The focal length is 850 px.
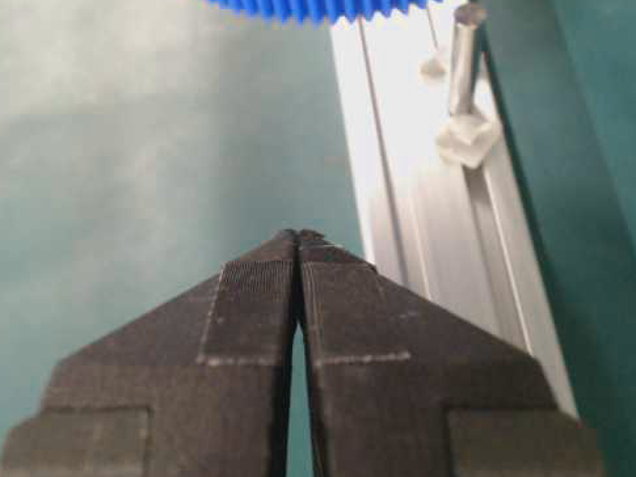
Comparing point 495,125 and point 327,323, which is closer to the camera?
point 327,323

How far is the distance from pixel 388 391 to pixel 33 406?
0.262 metres

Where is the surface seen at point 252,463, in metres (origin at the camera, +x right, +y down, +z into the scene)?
(-0.006, 0.022, 0.084)

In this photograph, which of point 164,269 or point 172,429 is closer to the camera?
point 172,429

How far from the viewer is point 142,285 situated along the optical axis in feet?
1.114

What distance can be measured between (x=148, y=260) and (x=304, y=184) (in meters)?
0.071

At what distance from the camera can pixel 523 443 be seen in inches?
3.13

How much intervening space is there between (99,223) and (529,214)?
0.176 metres

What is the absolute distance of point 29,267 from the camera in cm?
34.8

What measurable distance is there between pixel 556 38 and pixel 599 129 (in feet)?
0.167

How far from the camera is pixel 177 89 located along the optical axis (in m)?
0.386

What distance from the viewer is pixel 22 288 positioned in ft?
1.129

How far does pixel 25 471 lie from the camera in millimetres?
77

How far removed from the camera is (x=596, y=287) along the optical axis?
0.321 metres

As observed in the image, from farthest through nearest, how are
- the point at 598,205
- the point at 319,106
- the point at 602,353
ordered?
the point at 319,106 → the point at 598,205 → the point at 602,353

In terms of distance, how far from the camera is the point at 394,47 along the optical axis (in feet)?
1.178

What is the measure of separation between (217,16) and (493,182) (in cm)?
16.4

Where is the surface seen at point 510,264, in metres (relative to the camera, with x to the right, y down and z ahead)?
(0.069, 0.009, 0.308)

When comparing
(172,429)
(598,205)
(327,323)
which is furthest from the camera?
(598,205)

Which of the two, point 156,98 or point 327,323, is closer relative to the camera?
point 327,323

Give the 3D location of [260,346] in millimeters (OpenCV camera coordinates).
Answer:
(-7, 13, 103)

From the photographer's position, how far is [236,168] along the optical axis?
0.362 m

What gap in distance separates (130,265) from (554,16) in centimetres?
21.7
